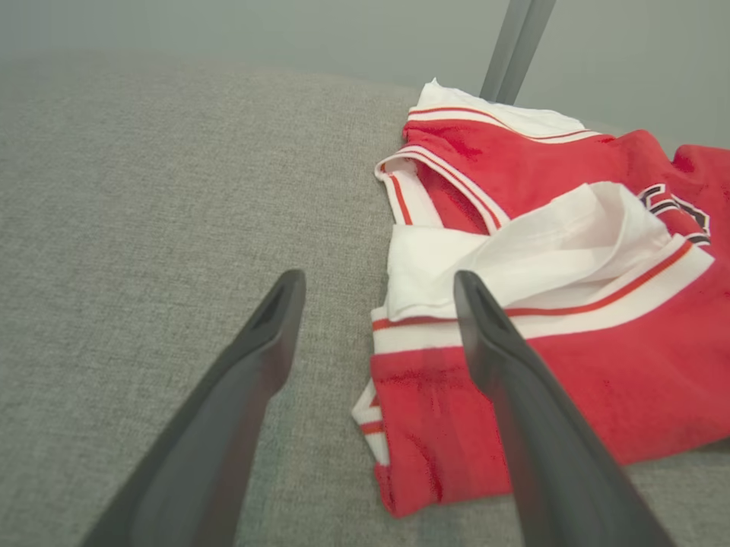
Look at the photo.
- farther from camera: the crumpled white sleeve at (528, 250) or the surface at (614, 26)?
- The surface at (614, 26)
